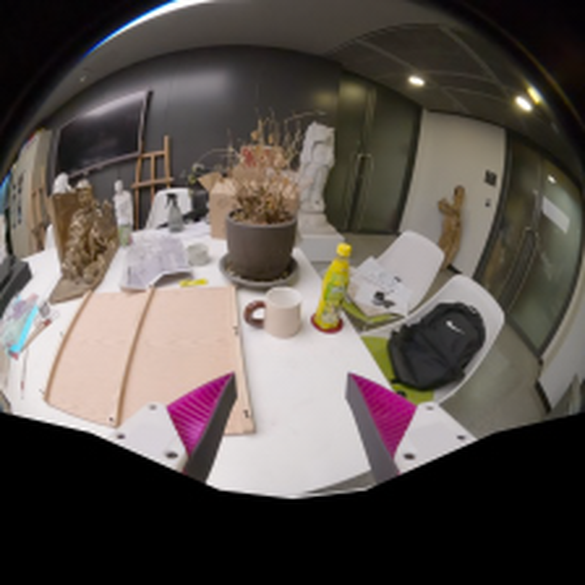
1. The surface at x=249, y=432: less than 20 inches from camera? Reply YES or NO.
YES.
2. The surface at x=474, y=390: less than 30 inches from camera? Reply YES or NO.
NO.
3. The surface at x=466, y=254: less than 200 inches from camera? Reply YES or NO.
YES.
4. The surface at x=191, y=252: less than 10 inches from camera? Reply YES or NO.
NO.
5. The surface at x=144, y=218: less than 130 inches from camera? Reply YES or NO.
YES.
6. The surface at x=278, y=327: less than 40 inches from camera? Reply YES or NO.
YES.
